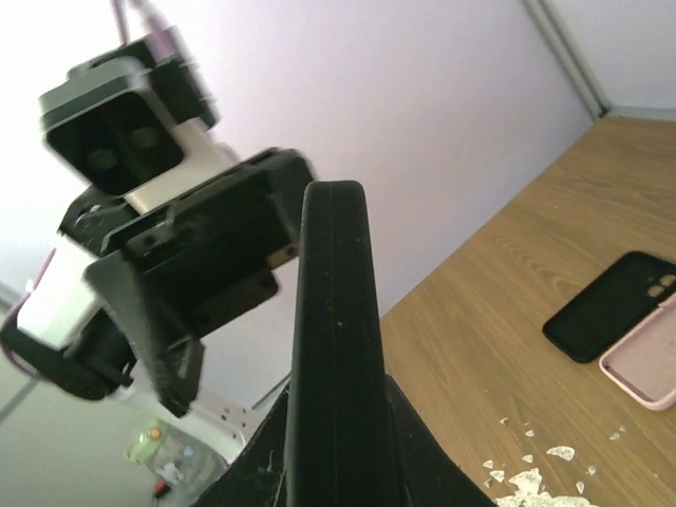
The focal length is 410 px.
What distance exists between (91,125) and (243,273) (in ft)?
0.315

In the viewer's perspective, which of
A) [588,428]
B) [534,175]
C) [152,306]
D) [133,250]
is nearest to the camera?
[152,306]

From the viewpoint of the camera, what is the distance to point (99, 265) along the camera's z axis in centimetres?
18.0

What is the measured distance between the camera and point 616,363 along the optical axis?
431 millimetres

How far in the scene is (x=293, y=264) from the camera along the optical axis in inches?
31.95

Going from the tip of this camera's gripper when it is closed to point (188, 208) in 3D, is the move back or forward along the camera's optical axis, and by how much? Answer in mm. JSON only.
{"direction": "forward", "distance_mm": 94}

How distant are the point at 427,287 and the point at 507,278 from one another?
0.167 m

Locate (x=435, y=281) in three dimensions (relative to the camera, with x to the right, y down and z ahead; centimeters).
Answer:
(17.8, 4.9, 76.6)

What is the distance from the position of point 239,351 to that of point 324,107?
52.2 cm

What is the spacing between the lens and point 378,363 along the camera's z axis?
6.0cm

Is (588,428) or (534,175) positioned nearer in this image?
(588,428)

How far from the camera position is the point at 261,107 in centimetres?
69.6

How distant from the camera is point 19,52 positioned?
0.616 m

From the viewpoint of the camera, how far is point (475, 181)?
0.801m

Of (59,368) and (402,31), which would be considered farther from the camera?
(402,31)

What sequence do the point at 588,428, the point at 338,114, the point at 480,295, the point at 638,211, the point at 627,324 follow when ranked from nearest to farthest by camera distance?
1. the point at 588,428
2. the point at 627,324
3. the point at 638,211
4. the point at 480,295
5. the point at 338,114

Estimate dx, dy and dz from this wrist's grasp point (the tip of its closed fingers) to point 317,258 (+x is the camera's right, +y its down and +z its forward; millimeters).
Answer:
(-4, -32, -26)

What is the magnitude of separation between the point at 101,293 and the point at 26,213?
69.4 centimetres

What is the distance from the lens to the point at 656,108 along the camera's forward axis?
65.9 centimetres

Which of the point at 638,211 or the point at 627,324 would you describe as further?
the point at 638,211

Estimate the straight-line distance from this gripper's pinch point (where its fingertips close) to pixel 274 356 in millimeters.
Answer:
834

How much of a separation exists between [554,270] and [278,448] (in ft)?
1.992

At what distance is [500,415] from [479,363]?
0.281 ft

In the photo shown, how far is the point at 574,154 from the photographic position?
0.720m

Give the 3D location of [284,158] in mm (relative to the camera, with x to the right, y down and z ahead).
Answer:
(-26, -45, 195)

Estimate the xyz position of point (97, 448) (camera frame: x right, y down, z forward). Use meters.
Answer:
(-0.556, 0.444, 0.939)

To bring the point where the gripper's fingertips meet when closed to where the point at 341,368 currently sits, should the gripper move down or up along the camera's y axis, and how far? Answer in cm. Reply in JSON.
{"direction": "up", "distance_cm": 1.7}
